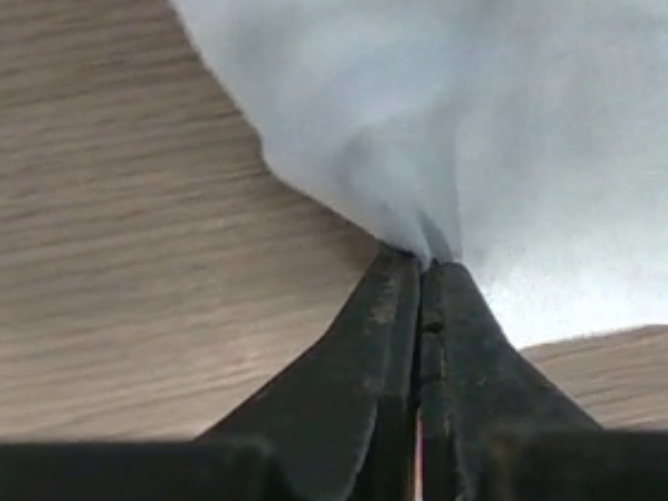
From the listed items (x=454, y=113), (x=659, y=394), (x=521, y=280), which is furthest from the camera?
(x=659, y=394)

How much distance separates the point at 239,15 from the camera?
0.118 metres

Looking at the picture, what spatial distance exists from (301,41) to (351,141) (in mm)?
15

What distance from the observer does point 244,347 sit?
0.155 m

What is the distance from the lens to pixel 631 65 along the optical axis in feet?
0.430

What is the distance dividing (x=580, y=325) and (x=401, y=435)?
7.9 centimetres

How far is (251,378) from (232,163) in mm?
40

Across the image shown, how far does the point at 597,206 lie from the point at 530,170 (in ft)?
0.044

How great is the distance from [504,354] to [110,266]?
5.9 cm

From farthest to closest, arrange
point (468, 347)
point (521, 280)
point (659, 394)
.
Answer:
point (659, 394) > point (521, 280) > point (468, 347)

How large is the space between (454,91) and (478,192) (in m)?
0.017

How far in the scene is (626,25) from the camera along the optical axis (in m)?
0.127

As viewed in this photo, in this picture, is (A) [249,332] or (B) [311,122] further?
(A) [249,332]

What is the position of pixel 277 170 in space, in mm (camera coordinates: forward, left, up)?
(132, 7, 10)

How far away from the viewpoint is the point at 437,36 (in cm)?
12.4

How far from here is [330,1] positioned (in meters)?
0.118

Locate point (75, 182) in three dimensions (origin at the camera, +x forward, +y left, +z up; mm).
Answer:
(131, 32, 9)

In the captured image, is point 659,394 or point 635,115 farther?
point 659,394

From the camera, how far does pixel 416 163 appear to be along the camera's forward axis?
0.135 m

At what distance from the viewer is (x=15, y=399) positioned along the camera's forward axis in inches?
6.01

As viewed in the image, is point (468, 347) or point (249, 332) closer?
point (468, 347)

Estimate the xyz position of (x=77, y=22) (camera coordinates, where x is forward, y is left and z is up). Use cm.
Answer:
(11.7, 2.8, 2.6)

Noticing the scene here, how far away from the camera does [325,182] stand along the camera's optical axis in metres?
0.134
